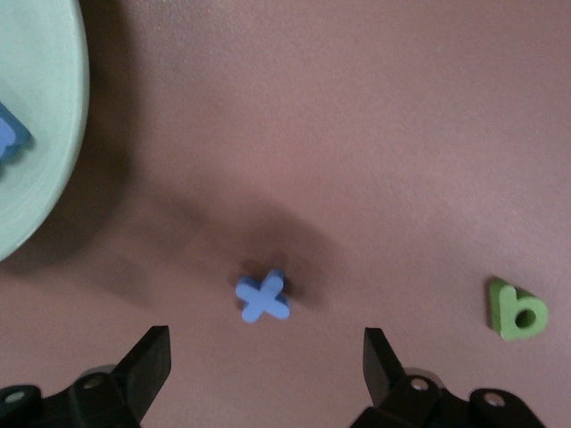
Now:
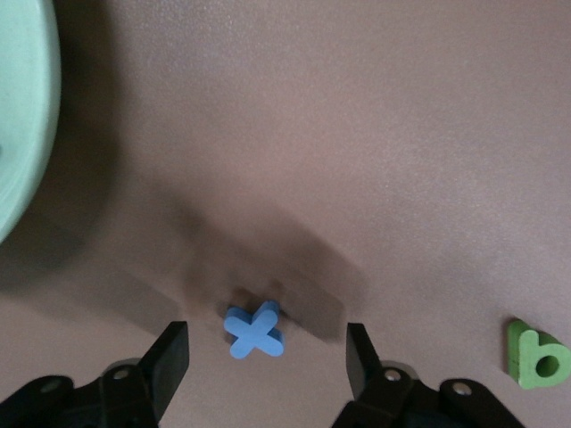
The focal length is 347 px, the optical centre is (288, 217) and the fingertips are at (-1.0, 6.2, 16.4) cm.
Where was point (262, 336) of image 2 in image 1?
[270, 300]
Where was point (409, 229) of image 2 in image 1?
[396, 200]
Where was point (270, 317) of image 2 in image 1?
[277, 284]
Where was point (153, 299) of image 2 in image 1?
[164, 278]
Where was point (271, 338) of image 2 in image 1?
[278, 302]
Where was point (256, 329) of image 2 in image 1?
[264, 294]
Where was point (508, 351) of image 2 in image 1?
[491, 308]
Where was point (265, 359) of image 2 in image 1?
[273, 322]
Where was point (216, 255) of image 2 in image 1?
[223, 239]
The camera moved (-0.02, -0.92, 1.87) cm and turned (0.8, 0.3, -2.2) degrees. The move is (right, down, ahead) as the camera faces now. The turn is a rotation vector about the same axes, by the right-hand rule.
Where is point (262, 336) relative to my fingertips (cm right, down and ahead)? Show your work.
In image 1: (270, 300)
Lens distortion: small
Without the rotation = (270, 300) rotated by (-0.8, -0.3, 2.2) degrees = (265, 304)
Disparity in y = 304 − 336 = -32 px
Pixels from centre = 304 − 217 = 87 px
Depth = (focal length × move down − pixels from centre × move ahead) / disparity = (347 × (-0.92) − 87 × 1.87) / (-32) = (-319.24 − 162.69) / (-32) = -481.93 / (-32) = 15.1 cm
Right of the camera = (x − centre x) × depth / focal length = (262 − 288) × 15.1 / 347 = -1.1 cm
Down from the camera = (y − centre y) × depth / focal length = (336 − 217) × 15.1 / 347 = 5.2 cm
From the fingertips = (right, down, depth) − fingertips = (-1.1, 5.2, 15.1) − (-1.0, 6.2, 16.4) = (-0.1, -1.0, -1.3) cm
Between the fingers? maybe
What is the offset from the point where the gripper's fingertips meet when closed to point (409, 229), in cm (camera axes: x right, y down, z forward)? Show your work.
In image 1: (396, 200)
Lens distortion: small
Without the rotation = (396, 200) rotated by (-0.8, -0.3, 2.2) degrees = (394, 209)
Disparity in y = 209 − 229 = -20 px
Pixels from centre = 209 − 217 = -8 px
Depth = (focal length × move down − pixels from centre × move ahead) / disparity = (347 × (-0.92) − (-8) × 1.87) / (-20) = (-319.24 − (-14.96)) / (-20) = -304.28 / (-20) = 15.2 cm
Right of the camera = (x − centre x) × depth / focal length = (409 − 288) × 15.2 / 347 = 5.3 cm
Down from the camera = (y − centre y) × depth / focal length = (229 − 217) × 15.2 / 347 = 0.5 cm
From the fingertips = (right, down, depth) − fingertips = (5.3, 0.5, 15.2) − (-1.0, 6.2, 16.4) = (6.3, -5.7, -1.2) cm
Between the fingers? no
